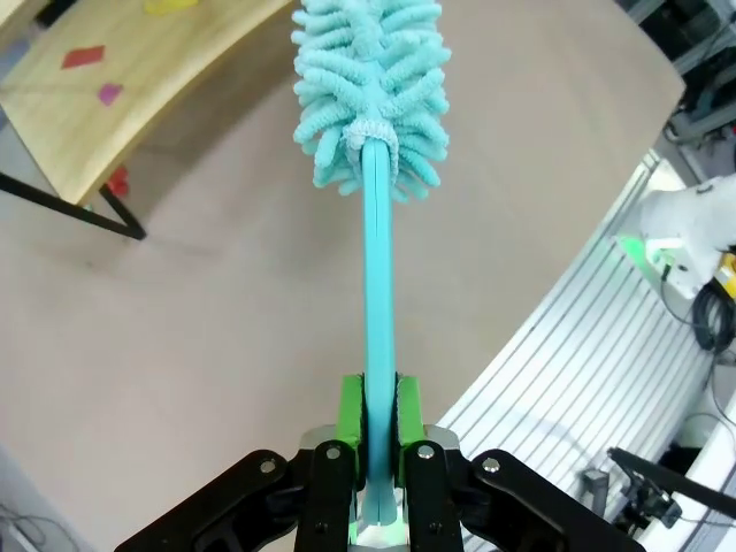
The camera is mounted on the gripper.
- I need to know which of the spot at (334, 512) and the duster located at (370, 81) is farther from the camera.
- The duster located at (370, 81).
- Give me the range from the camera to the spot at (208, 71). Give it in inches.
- Roughly 11.7 inches.
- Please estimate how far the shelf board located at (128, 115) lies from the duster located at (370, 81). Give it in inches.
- Roughly 9.8 inches.
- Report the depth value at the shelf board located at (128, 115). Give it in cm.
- Roughly 28.0 centimetres.
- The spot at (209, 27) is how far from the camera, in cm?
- Roughly 29.1 centimetres.
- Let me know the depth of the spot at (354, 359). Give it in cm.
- Roughly 45.6 centimetres.
